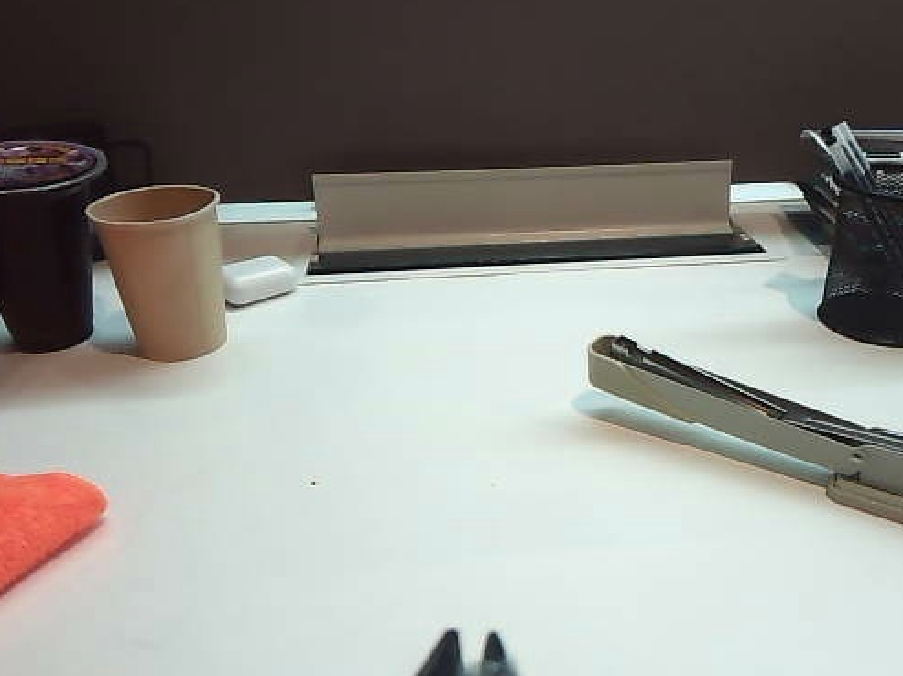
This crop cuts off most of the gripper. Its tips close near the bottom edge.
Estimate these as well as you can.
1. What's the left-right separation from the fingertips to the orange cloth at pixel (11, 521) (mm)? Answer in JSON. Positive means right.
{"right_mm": -214}
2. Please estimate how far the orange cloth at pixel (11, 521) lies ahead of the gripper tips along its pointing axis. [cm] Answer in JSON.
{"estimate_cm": 20}
